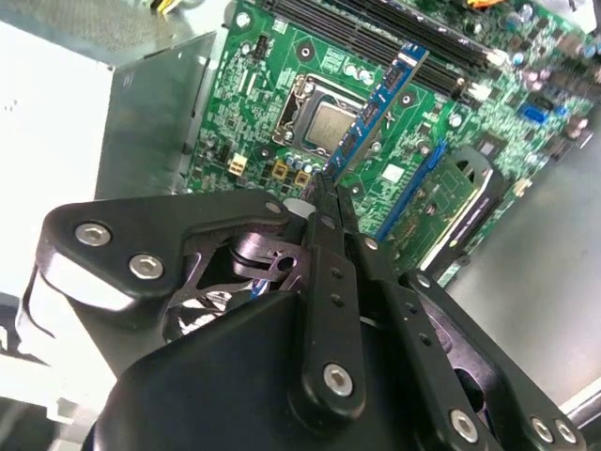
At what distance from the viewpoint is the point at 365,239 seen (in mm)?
135

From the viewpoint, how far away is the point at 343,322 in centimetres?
8.0

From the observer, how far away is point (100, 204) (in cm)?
8.1

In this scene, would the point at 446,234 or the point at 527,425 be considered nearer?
the point at 527,425

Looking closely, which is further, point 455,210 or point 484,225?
point 484,225

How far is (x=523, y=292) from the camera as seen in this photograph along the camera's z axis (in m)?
0.26

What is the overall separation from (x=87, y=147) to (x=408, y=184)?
0.22m

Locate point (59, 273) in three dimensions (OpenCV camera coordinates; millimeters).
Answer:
(-45, 10, 69)

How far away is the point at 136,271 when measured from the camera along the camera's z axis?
7.1 centimetres

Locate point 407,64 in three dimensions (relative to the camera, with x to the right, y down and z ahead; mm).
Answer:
(48, -70, 164)

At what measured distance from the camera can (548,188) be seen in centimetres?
26.7

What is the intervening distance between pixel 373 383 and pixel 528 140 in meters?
0.26

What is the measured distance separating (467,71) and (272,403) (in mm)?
243

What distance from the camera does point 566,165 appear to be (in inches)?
10.15

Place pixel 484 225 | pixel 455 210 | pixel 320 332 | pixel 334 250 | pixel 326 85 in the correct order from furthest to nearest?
pixel 484 225 > pixel 326 85 > pixel 455 210 > pixel 334 250 > pixel 320 332

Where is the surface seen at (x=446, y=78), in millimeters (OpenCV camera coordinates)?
(96, -94, 241)

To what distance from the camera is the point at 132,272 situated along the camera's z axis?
2.76 inches

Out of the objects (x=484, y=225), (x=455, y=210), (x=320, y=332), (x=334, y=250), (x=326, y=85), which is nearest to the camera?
(x=320, y=332)

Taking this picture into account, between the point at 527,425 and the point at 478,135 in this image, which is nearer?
the point at 527,425

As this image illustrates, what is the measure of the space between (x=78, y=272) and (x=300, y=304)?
0.05m

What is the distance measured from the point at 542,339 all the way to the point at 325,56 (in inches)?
8.84

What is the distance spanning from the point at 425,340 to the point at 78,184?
127 millimetres

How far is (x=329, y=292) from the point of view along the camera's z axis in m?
0.09
